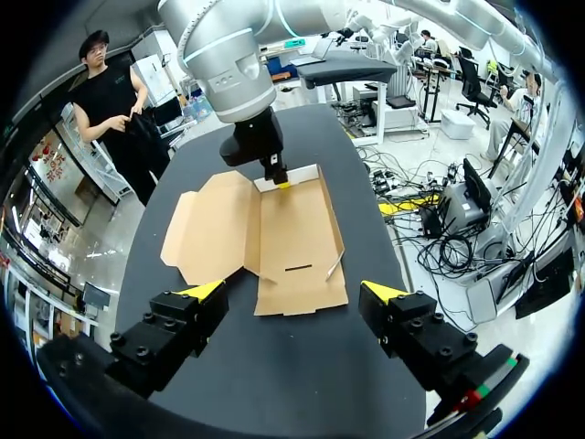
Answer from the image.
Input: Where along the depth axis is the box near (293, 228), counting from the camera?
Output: Close to 35.4 cm.
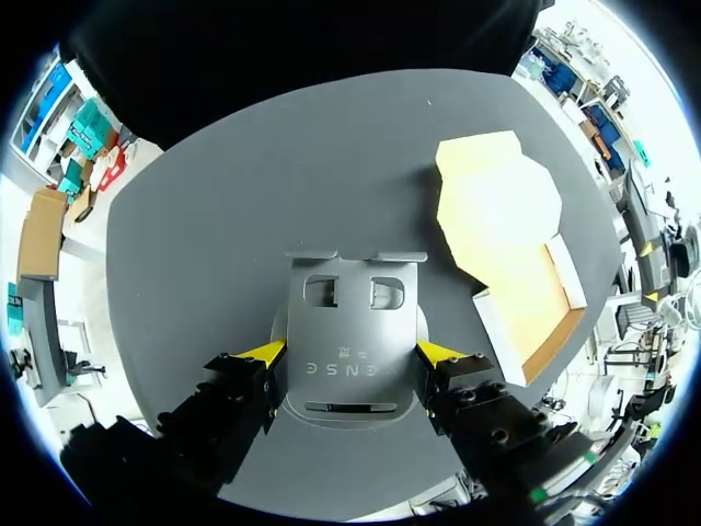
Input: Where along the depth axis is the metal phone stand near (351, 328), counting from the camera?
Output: Close to 9.3 cm.
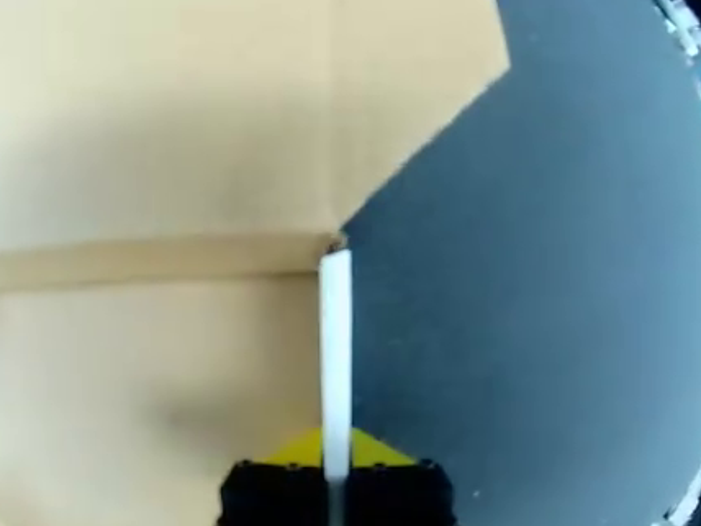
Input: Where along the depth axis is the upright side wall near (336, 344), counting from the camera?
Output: Close to 6.7 cm.
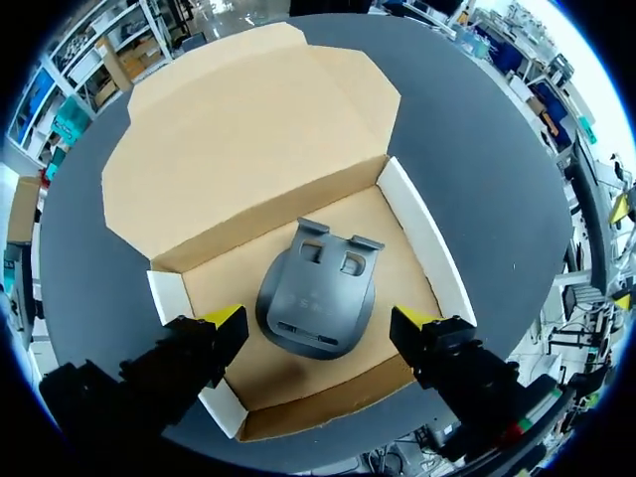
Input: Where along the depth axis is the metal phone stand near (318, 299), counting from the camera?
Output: Close to 12.8 cm.
